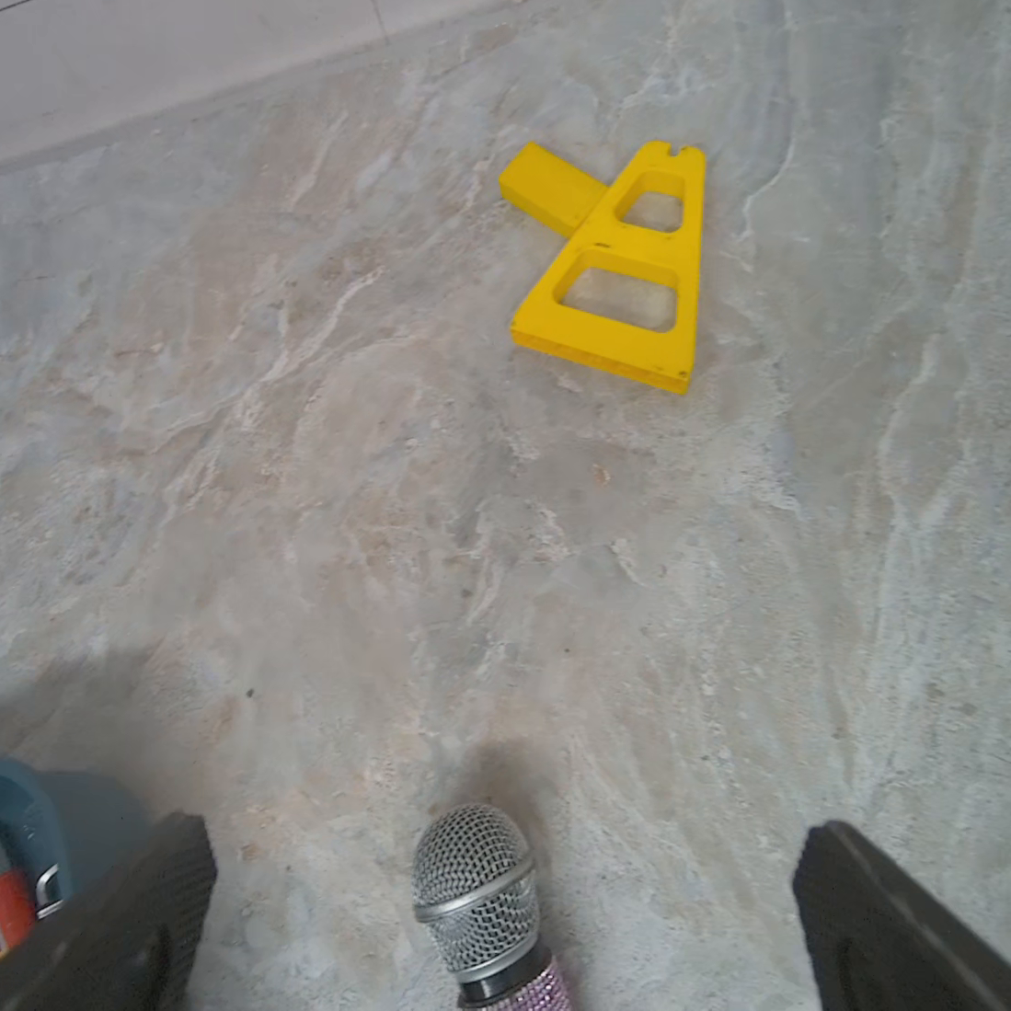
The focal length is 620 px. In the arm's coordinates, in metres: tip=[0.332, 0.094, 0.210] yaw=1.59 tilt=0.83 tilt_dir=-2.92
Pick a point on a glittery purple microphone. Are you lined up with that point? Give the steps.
Glittery purple microphone: pixel (474, 883)
Spot straight below the gripper: (601, 761)
Offset right in the picture ≈ -0.046 m
Offset up in the picture ≈ -0.037 m
Picture right, in the arm's axes = (cos(yaw), sin(yaw)) = (cos(1.59), sin(1.59)) = (-0.019, 1.000)
Picture up, in the arm's axes = (-sin(yaw), cos(yaw)) = (-1.000, -0.019)
Move = offset right × picture right + offset up × picture up = -0.046 × (-0.019, 1.000) + (-0.037) × (-1.000, -0.019) = (0.038, -0.045) m
New position = tip + move = (0.332, 0.094) + (0.038, -0.045) = (0.370, 0.049) m
Distance to move = √(0.038² + (-0.045)²) = 0.059 m
Lined up (within 0.02 m)? 0.059 ≥ 0.02, so no
